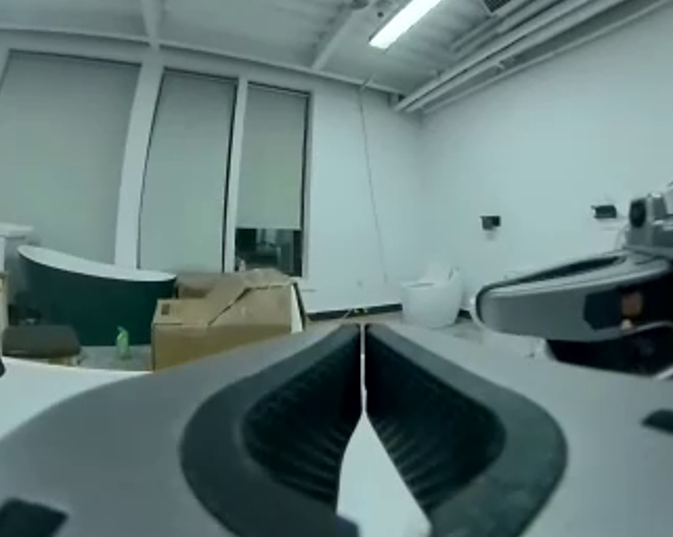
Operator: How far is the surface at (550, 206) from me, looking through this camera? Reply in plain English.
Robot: The surface at (550, 206) has a depth from the camera of 2.48 m.
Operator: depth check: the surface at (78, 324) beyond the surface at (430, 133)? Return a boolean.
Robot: False
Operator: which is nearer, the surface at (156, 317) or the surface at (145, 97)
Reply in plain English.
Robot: Of the surface at (156, 317) and the surface at (145, 97), the one in front from the camera's view is the surface at (156, 317).
